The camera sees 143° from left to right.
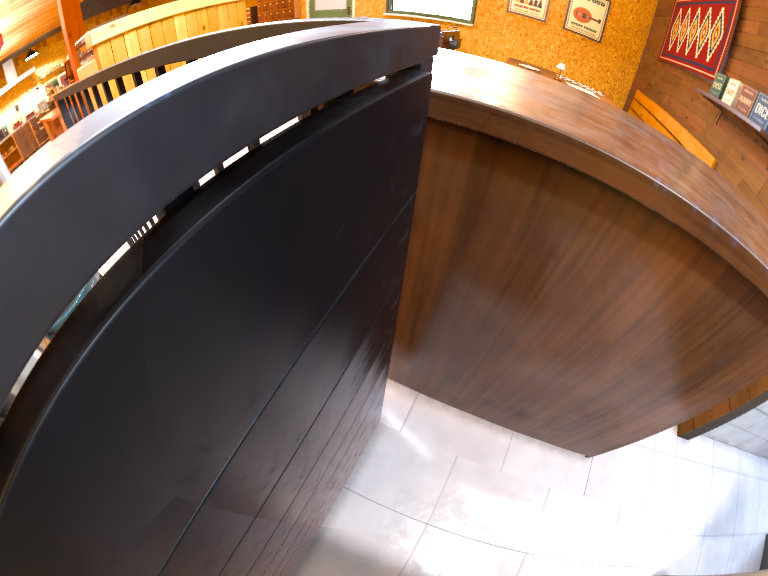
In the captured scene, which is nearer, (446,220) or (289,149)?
(289,149)

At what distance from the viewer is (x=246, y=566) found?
225 mm

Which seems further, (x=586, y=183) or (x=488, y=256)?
(x=488, y=256)

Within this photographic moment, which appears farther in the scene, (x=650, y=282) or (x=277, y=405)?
(x=650, y=282)

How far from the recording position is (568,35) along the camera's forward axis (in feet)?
8.558

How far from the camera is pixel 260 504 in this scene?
0.207m

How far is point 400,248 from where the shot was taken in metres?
0.319

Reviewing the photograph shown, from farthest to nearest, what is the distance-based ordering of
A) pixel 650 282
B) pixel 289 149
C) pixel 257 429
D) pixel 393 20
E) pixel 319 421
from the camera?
pixel 650 282
pixel 319 421
pixel 393 20
pixel 257 429
pixel 289 149

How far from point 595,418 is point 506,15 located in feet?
15.549

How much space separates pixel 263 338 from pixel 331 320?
0.259 ft

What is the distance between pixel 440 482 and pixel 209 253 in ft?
3.654

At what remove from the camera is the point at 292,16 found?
147.17 inches

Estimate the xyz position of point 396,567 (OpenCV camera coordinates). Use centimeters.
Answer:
(4.1, 92.7, 72.4)

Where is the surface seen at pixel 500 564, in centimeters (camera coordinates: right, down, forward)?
(40.8, 96.9, 71.5)

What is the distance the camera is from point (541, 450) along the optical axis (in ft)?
3.219

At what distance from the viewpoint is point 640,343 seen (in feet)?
1.503

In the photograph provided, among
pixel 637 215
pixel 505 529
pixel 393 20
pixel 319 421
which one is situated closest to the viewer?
pixel 393 20

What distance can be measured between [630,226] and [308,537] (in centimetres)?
98.2

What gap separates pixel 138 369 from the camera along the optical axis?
0.070 metres

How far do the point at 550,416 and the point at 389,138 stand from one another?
37.94 inches

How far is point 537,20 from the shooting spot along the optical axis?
2662 mm

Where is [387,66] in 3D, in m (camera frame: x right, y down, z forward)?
(0.002, -0.126, 0.144)

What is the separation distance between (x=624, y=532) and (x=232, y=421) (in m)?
1.559
